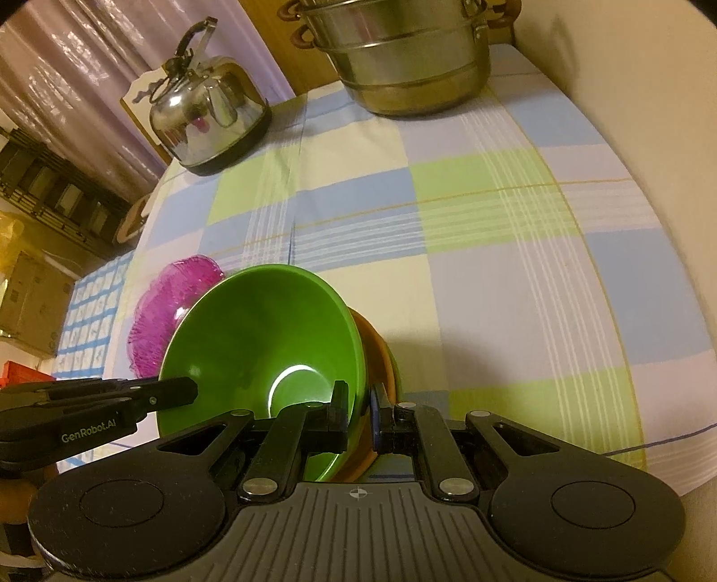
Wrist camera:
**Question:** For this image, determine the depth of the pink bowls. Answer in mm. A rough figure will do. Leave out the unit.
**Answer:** 416

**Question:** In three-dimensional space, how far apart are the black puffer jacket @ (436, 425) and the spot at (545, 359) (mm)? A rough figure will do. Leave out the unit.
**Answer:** Not in view.

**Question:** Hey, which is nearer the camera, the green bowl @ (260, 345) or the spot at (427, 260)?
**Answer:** green bowl @ (260, 345)

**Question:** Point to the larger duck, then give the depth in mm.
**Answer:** Larger duck not visible.

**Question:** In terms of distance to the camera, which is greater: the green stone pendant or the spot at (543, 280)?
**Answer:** Green stone pendant not visible.

